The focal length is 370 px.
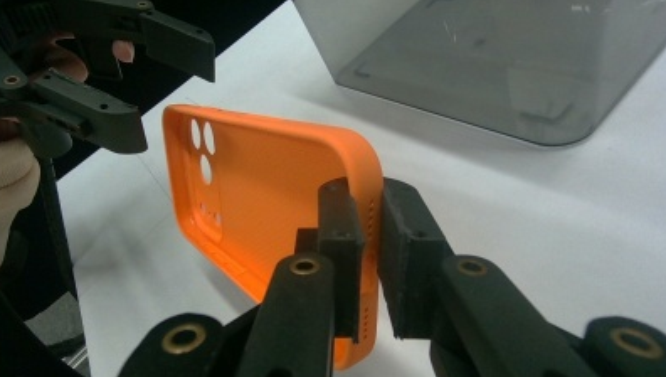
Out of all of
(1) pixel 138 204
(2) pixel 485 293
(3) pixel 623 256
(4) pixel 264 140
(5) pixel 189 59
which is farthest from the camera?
(1) pixel 138 204

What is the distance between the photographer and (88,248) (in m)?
0.345

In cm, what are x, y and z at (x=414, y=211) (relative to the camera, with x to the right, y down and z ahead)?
(1.9, 0.5, 8.3)

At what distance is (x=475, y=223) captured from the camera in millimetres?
199

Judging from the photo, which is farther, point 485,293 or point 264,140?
point 264,140

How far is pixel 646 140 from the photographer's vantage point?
0.187 m

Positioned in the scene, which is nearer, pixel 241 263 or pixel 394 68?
pixel 241 263

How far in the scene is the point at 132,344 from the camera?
245mm

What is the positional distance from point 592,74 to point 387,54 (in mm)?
123

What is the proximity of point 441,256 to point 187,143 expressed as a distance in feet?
0.545

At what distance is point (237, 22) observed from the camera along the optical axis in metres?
0.737

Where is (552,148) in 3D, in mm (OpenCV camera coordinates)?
(125, -22, 207)

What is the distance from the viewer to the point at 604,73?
17.5 cm

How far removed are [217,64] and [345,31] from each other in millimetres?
306

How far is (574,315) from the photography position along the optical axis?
153mm

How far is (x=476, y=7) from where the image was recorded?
17.4cm

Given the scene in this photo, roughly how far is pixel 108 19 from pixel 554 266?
0.834 ft

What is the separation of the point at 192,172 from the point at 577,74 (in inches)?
7.88

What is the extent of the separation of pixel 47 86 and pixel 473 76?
0.688 ft

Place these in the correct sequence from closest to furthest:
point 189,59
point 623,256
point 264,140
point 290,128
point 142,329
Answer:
point 290,128, point 264,140, point 623,256, point 189,59, point 142,329

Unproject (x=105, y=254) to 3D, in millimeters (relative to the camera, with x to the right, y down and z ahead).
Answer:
(-206, 60, 326)

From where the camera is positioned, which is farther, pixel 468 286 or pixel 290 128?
pixel 290 128

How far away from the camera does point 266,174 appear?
0.140 meters
